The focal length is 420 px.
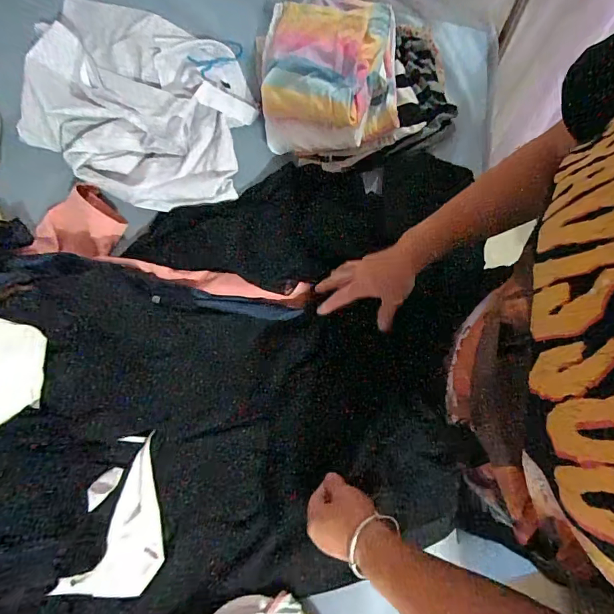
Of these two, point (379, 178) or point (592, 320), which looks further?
point (379, 178)

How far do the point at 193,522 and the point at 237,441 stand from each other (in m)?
0.11

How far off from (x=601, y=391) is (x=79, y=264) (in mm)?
678

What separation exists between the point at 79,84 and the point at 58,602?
755 millimetres

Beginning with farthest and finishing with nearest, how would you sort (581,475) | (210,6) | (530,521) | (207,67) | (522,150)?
(210,6), (207,67), (522,150), (530,521), (581,475)

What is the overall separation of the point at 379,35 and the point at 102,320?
0.60 meters

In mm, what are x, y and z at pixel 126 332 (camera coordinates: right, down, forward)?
(-253, 30, 653)

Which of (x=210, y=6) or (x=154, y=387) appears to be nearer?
(x=154, y=387)

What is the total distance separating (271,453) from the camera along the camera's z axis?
0.63m

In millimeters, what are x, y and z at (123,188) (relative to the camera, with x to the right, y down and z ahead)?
(-291, -196, 704)

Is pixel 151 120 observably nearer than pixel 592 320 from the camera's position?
No

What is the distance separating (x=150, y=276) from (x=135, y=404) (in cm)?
18.4

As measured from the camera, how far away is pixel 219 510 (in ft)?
2.01

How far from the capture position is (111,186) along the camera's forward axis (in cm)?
69.9

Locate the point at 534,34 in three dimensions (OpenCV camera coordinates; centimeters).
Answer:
(43.4, -52.1, 69.6)

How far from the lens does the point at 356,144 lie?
64.8cm

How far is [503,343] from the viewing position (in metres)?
0.27

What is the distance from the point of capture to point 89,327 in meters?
0.65

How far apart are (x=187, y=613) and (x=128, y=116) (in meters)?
0.72

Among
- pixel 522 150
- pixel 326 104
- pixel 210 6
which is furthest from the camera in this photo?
pixel 210 6

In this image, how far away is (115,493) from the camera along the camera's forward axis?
62.0cm

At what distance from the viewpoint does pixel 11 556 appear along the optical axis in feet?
1.96

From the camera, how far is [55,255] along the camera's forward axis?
0.66m
